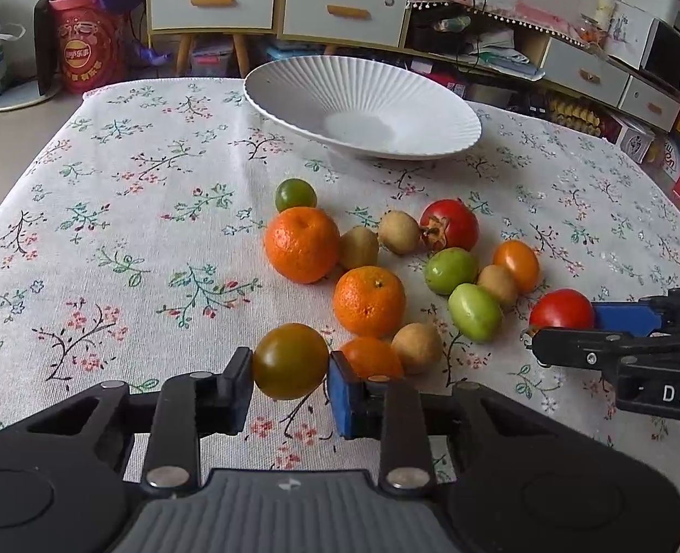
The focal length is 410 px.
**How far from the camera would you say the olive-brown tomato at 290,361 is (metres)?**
~0.139 m

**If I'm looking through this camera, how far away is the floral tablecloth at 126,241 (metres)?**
~0.222 m

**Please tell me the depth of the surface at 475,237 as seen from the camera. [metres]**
~0.251 m

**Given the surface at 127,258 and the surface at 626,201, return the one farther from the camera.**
the surface at 626,201

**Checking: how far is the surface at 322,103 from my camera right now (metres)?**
~0.360 m

